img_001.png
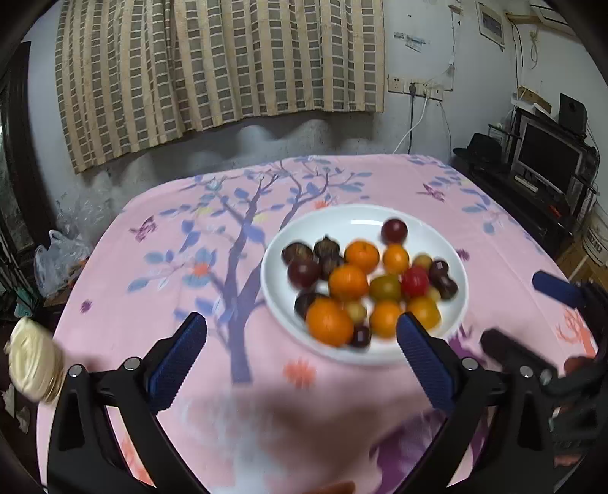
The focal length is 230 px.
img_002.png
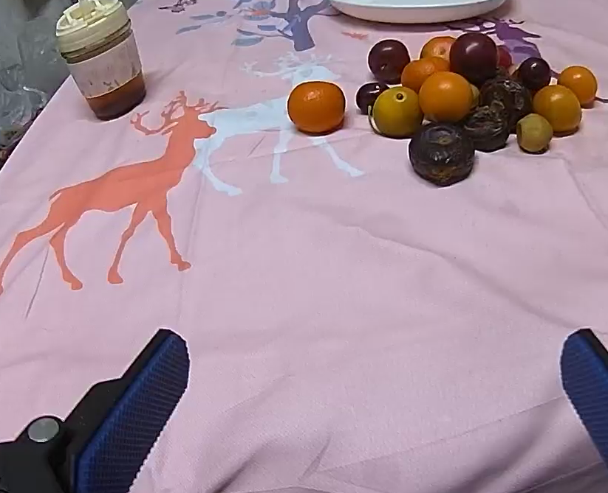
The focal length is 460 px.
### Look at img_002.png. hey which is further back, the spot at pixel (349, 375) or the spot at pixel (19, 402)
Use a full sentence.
Ranking the spot at pixel (349, 375) and the spot at pixel (19, 402) by depth, the farther comes out as the spot at pixel (19, 402).

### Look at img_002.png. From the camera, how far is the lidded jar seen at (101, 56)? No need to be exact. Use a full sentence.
Relative to the camera, the lidded jar seen at (101, 56) sits at a depth of 40 cm.

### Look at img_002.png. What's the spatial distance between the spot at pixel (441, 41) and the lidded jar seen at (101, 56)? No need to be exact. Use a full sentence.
The distance from the spot at pixel (441, 41) to the lidded jar seen at (101, 56) is 33 cm.

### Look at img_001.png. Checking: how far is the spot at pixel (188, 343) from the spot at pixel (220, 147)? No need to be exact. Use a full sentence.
The spot at pixel (188, 343) and the spot at pixel (220, 147) sit about 97 cm from each other.

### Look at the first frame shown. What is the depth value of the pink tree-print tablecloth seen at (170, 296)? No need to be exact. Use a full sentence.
The distance between the camera and the pink tree-print tablecloth seen at (170, 296) comes out to 28 cm.

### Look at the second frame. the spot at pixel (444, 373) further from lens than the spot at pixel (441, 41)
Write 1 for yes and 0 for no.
0

